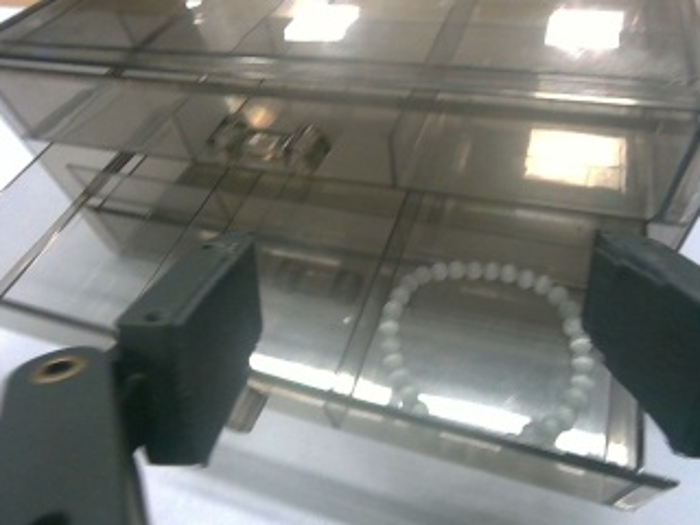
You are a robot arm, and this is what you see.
The range offset of pixel <53, 99> beyond pixel <359, 123> is 3.7 centimeters.
From the camera's viewpoint, the farther of pixel <359, 486> and pixel <628, 335> is pixel <359, 486>.
The distance from the camera to pixel <272, 77> is 13.2 centimeters.
Pixel <22, 160> sits 31.7 centimeters from the camera.
Relative to the camera, pixel <440, 335> sits at a depth of 18.8 centimeters.
